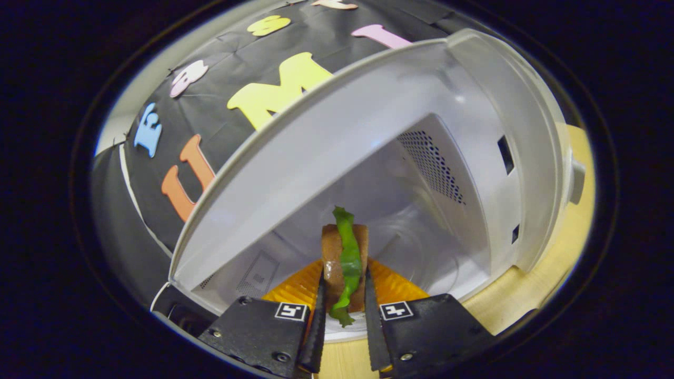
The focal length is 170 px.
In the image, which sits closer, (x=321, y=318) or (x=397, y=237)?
(x=321, y=318)

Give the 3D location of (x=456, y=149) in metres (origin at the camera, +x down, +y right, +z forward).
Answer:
(-0.023, 0.054, 0.062)

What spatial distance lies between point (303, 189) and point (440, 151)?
7.6cm

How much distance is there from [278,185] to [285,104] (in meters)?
0.48

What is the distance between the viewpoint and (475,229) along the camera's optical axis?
0.09 metres

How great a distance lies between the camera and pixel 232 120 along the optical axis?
1.345 feet

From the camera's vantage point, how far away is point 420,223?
0.24m

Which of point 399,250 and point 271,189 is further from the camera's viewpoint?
point 399,250

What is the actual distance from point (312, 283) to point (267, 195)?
0.255ft

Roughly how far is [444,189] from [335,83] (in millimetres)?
117

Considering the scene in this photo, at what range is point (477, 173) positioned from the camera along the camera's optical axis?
64mm

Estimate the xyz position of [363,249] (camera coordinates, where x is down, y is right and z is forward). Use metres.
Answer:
(0.048, 0.018, 0.119)

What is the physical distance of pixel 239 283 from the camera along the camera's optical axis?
181mm

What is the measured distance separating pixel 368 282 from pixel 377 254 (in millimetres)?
172

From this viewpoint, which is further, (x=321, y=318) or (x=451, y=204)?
(x=451, y=204)

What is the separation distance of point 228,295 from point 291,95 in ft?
1.82

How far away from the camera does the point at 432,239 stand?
206 mm

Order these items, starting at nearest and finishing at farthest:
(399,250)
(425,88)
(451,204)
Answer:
(425,88) < (451,204) < (399,250)

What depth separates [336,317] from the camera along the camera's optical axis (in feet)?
0.30

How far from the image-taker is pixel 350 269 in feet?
0.34

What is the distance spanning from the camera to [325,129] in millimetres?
54

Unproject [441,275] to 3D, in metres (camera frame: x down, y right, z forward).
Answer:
(0.115, 0.124, 0.152)

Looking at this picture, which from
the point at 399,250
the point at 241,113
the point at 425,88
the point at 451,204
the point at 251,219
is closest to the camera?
the point at 425,88
